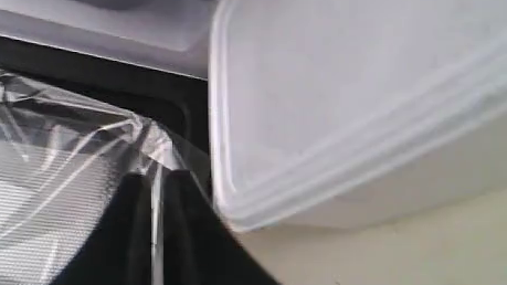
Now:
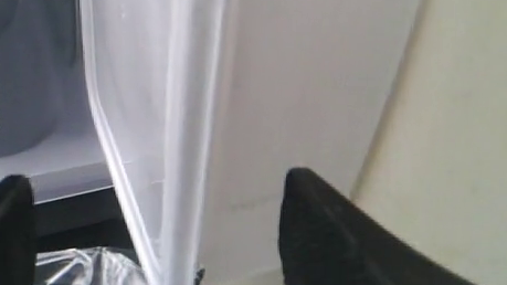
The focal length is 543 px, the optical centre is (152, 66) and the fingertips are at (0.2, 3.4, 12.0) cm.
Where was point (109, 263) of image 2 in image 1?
[153, 134]
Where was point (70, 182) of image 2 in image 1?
[148, 56]
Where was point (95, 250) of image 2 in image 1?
[146, 119]
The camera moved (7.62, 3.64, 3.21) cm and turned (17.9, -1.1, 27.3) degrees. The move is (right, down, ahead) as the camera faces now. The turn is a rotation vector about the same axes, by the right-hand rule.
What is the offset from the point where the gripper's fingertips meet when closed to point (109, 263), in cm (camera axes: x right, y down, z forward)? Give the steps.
In image 1: (153, 134)
Lens distortion: small
Corrected for the turn = (153, 134) rotated by (-17.9, 1.1, -27.3) degrees = (240, 301)
Shift in x = 240 − 109 = 131 px
Pixels from centre = 240 − 152 = 88 px
Depth = (focal length × move right − pixels from centre × move ahead) / shift = (543 × 7.62 − 88 × 3.21) / 131 = (4137.66 − 282.48) / 131 = 3855.18 / 131 = 29.4 cm
Right of the camera = (x − centre x) × depth / focal length = (109 − 152) × 29.4 / 543 = -2.3 cm
Down from the camera = (y − centre y) × depth / focal length = (263 − 66) × 29.4 / 543 = 10.7 cm
From the fingertips = (right, down, depth) − fingertips = (-2.3, 10.7, 29.4) − (0.2, 3.4, 12.0) = (-2.5, 7.3, 17.4) cm
Would closing now pinch that exact spot? no
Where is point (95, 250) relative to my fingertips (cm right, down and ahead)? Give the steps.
In image 1: (146, 119)
Lens distortion: small
Corrected for the turn = (146, 119) rotated by (-17.9, 1.1, -27.3) degrees = (225, 289)
Shift in x = 225 − 95 = 130 px
Pixels from centre = 225 − 152 = 73 px
Depth = (focal length × move right − pixels from centre × move ahead) / shift = (543 × 7.62 − 73 × 3.21) / 130 = (4137.66 − 234.33) / 130 = 3903.33 / 130 = 30.0 cm
Right of the camera = (x − centre x) × depth / focal length = (95 − 152) × 30.0 / 543 = -3.1 cm
Down from the camera = (y − centre y) × depth / focal length = (250 − 66) × 30.0 / 543 = 10.2 cm
From the fingertips = (right, down, depth) − fingertips = (-3.1, 10.2, 30.0) − (0.2, 3.4, 12.0) = (-3.3, 6.8, 18.0) cm
Would closing now pinch that exact spot? no
